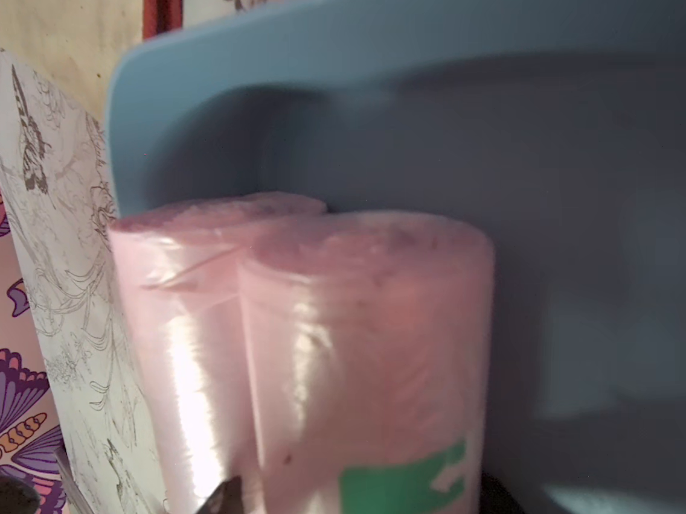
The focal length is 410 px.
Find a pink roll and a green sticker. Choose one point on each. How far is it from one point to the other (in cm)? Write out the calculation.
Pink roll: pixel (360, 356), depth ≈ 5.9 cm
Green sticker: pixel (387, 494), depth ≈ 6.5 cm
Difference in the image plane ≈ 2.2 cm
Depth difference = 6.5 - 5.9 = 0.6 cm
Distance = √(difference in the image plane² + depth difference²) = √(2.2² + 0.6²) = 2.3 cm
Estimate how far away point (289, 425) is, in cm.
6.7
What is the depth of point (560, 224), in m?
0.076
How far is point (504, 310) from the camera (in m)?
0.086
